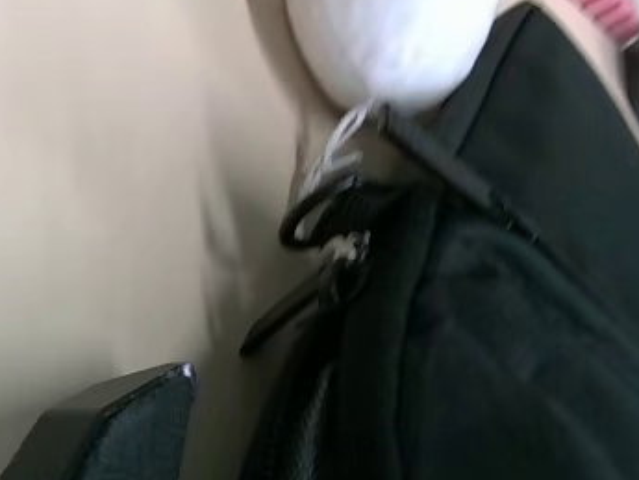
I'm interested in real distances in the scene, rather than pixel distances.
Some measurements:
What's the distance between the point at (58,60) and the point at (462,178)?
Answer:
7.4 centimetres
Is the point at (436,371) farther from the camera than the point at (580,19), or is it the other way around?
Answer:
the point at (580,19)
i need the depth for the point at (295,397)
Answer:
10.0 centimetres
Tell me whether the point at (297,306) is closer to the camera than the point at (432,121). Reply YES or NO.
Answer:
YES
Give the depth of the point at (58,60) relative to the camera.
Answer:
12.7 centimetres
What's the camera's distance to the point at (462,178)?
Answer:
14.1 centimetres
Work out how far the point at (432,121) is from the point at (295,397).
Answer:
9.3 centimetres
